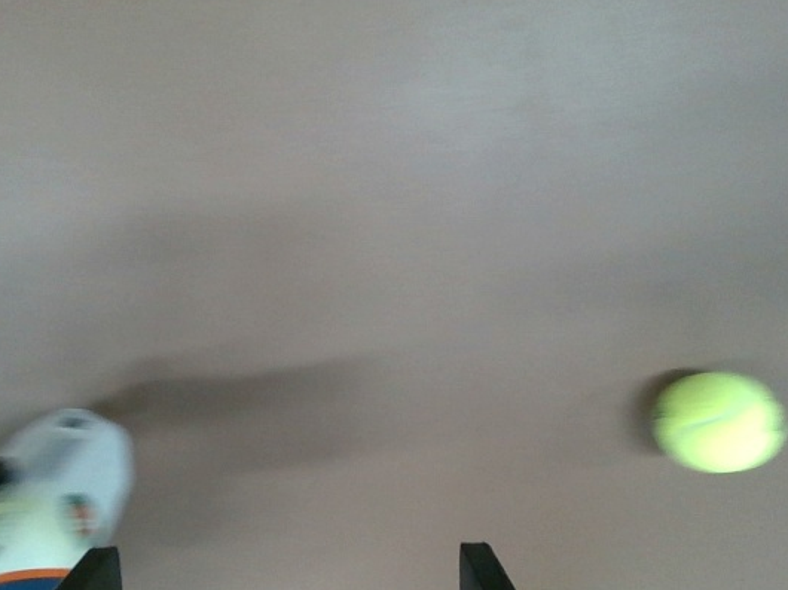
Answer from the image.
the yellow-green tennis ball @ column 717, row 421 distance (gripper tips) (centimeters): 33.6
